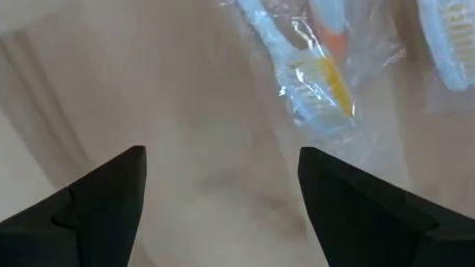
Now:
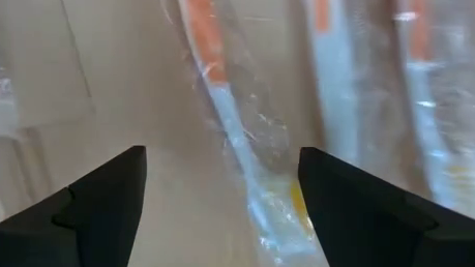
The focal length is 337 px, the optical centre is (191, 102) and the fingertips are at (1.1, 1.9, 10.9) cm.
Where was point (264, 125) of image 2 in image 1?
out of view
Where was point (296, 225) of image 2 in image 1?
[333, 104]
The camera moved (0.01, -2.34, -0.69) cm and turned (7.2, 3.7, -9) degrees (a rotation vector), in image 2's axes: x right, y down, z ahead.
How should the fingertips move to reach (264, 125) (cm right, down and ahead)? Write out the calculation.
Same point in image 1: out of view, so can't triangulate
Depth ≈ 11.4 cm
Right of the camera = (x - centre x) · depth / focal length = (264 - 191) · 11.4 / 337 = 2.5 cm
Down from the camera = (y - centre y) · depth / focal length = (125 - 102) · 11.4 / 337 = 0.8 cm
From the fingertips = (right, down, depth) - fingertips = (2.5, 0.8, 11.4) - (1.1, 1.9, 10.9) = (1.4, -1.1, 0.5) cm
Is that point where the fingertips would close? maybe
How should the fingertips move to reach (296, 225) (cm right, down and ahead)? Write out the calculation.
Same point in image 1: (333, 104)
Lens distortion: small
With the camera's turn undone = (333, 104) rotated by (-7.2, -3.7, 9) degrees = (304, 166)
Shift in y = 166 - 225 = -59 px
Pixels from centre = 166 - 102 = 64 px
Depth = (focal length · move down - pixels from centre · move ahead) / shift = (337 · (-2.34) - 64 · (-0.69)) / (-59) = (-788.58 - (-44.16)) / (-59) = -744.42 / (-59) = 12.6 cm
Right of the camera = (x - centre x) · depth / focal length = (296 - 191) · 12.6 / 337 = 3.9 cm
Down from the camera = (y - centre y) · depth / focal length = (225 - 102) · 12.6 / 337 = 4.6 cm
From the fingertips = (right, down, depth) - fingertips = (3.9, 4.6, 12.6) - (1.1, 1.9, 10.9) = (2.8, 2.7, 1.7) cm
Is that point where the fingertips would close? no
